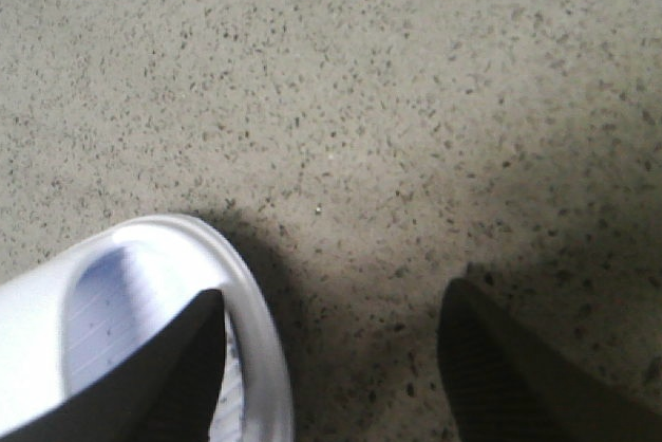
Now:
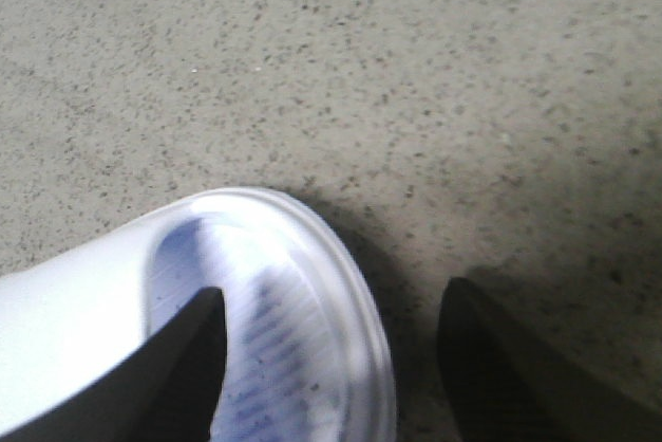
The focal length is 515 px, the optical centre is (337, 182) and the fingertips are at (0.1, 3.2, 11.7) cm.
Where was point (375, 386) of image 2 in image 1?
[271, 396]
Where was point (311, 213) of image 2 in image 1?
[220, 237]
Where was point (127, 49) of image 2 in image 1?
[64, 80]
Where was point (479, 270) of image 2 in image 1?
[377, 279]
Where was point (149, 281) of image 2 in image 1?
[70, 317]
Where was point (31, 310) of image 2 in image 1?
out of view
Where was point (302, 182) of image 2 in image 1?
[224, 205]
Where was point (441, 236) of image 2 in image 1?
[345, 250]
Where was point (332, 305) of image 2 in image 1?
[237, 324]
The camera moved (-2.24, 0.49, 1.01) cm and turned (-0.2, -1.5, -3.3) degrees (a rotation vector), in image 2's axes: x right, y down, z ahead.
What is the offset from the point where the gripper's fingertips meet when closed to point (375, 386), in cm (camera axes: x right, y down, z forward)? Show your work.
Same point in image 1: (271, 396)
Lens distortion: small
Without the rotation = (271, 396) rotated by (0.2, 1.5, 3.3) degrees = (273, 389)
Disparity in x = 273 - 375 = -102 px
Pixels from centre = 273 - 337 = -64 px
Depth = (focal length * move right - pixels from centre * move ahead) / disparity = (515 * (-2.24) - (-64) * 1.01) / (-102) = (-1153.6 - (-64.64)) / (-102) = -1088.96 / (-102) = 10.7 cm
Right of the camera = (x - centre x) * depth / focal length = (375 - 337) * 10.7 / 515 = 0.8 cm
Down from the camera = (y - centre y) * depth / focal length = (386 - 182) * 10.7 / 515 = 4.2 cm
Offset = (right, down, depth) - fingertips = (0.8, 4.2, 10.7) - (0.1, 3.2, 11.7) = (0.7, 1.0, -1.0) cm
Between the fingers? yes
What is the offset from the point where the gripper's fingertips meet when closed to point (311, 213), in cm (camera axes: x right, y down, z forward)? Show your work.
Same point in image 1: (220, 237)
Lens distortion: small
Without the rotation = (220, 237) rotated by (0.2, 1.5, 3.3) degrees = (231, 228)
Disparity in x = 231 - 311 = -80 px
Pixels from centre = 231 - 337 = -106 px
Depth = (focal length * move right - pixels from centre * move ahead) / disparity = (515 * (-2.24) - (-106) * 1.01) / (-80) = (-1153.6 - (-107.06)) / (-80) = -1046.54 / (-80) = 13.1 cm
Right of the camera = (x - centre x) * depth / focal length = (311 - 337) * 13.1 / 515 = -0.7 cm
Down from the camera = (y - centre y) * depth / focal length = (213 - 182) * 13.1 / 515 = 0.8 cm
Offset = (right, down, depth) - fingertips = (-0.7, 0.8, 13.1) - (0.1, 3.2, 11.7) = (-0.8, -2.4, 1.4) cm
Between the fingers? no
